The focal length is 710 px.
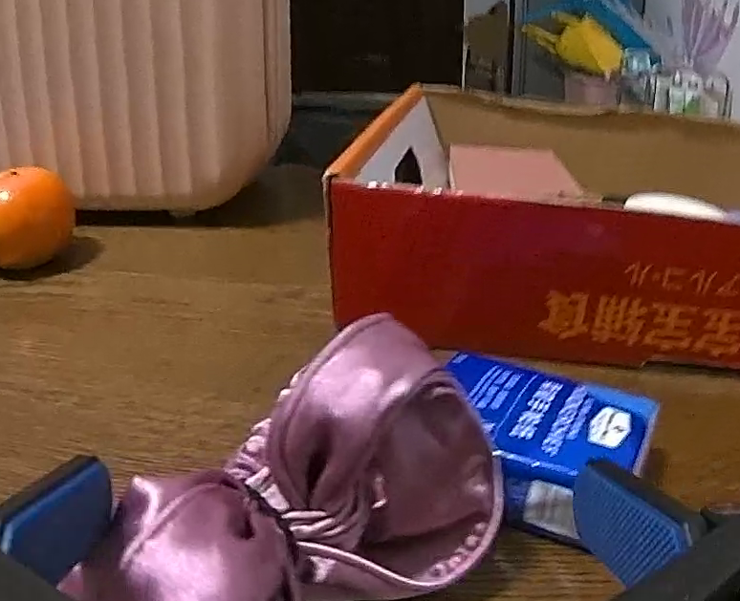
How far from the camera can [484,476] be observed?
0.515ft

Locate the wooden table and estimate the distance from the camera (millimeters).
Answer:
[172, 332], 308 millimeters

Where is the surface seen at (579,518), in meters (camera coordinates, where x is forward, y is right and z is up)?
(0.130, 0.041, -0.042)

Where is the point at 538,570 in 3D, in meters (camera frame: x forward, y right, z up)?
(0.186, 0.048, -0.076)

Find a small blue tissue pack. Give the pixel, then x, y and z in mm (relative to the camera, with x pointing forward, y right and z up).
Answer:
[563, 419], at (207, 58, -36)

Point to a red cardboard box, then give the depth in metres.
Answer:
(659,295), 0.261 metres

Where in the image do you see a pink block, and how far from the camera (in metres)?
(506, 171), 0.421 metres

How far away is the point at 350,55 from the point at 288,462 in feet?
15.448

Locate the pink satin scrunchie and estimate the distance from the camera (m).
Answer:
(333,484), 0.144 m

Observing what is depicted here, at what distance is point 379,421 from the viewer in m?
0.140

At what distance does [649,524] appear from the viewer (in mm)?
103

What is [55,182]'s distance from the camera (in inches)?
14.36

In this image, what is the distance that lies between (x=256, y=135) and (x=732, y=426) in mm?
307

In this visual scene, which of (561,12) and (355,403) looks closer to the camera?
(355,403)

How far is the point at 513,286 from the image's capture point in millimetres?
274

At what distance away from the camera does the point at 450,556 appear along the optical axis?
159 millimetres

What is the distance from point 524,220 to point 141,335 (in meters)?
0.171

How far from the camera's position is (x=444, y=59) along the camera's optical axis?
177.22 inches

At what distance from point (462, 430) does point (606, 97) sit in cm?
237.6

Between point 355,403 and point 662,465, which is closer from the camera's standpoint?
point 355,403

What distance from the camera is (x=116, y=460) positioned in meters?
0.227

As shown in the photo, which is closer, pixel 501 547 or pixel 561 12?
pixel 501 547
